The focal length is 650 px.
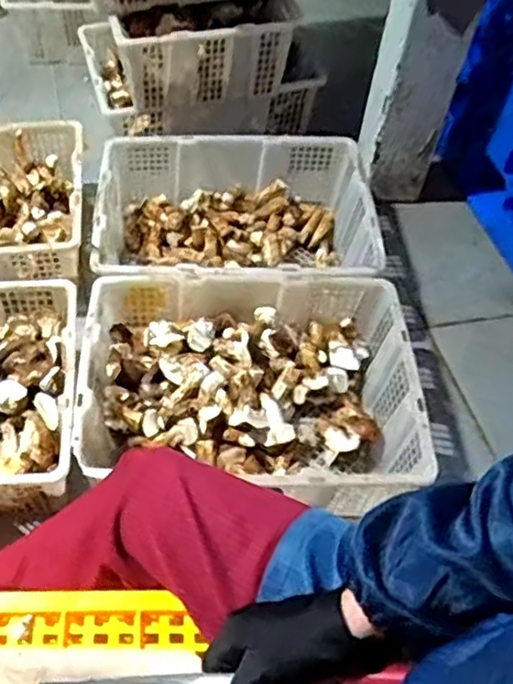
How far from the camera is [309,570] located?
0.545 m

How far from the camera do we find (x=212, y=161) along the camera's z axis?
1254mm

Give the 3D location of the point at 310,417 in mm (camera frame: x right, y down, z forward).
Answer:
(81, 120, 1052)

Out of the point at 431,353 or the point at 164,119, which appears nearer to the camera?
the point at 431,353

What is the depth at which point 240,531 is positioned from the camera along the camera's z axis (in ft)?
1.847

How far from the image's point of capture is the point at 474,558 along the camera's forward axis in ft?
1.370

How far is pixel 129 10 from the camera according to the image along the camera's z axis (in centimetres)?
116.0

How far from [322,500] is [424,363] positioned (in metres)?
0.308

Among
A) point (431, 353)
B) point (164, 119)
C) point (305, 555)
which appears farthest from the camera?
point (164, 119)

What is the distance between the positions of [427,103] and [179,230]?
486mm

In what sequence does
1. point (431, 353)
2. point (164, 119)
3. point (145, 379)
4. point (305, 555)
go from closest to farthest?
point (305, 555), point (145, 379), point (431, 353), point (164, 119)

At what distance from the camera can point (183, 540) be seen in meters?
0.564

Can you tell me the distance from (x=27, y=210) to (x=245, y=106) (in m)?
0.487

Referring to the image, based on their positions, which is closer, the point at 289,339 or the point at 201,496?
the point at 201,496

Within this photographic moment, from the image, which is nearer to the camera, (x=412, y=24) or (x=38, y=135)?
(x=412, y=24)

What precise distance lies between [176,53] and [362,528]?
3.263 feet

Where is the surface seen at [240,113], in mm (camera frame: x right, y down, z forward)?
(-37, -461, 1337)

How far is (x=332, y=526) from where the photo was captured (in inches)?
22.41

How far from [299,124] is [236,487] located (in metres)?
1.029

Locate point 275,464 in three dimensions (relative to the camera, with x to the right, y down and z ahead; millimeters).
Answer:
(26, 186, 996)

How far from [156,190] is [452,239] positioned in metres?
0.574

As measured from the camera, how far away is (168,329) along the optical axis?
1037 mm

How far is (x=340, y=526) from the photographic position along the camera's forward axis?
0.569 meters
